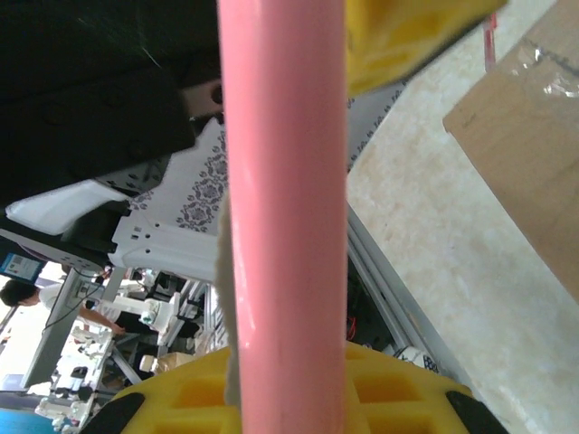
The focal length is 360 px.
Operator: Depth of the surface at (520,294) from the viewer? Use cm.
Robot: 32.9 centimeters.
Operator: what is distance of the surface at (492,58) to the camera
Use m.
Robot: 0.472 meters.
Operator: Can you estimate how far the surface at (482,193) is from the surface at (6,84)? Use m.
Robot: 0.434 meters.
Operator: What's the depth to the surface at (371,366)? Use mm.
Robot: 75 millimeters.
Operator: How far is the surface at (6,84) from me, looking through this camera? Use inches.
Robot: 3.5 inches.
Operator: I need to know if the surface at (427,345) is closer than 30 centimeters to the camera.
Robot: No.
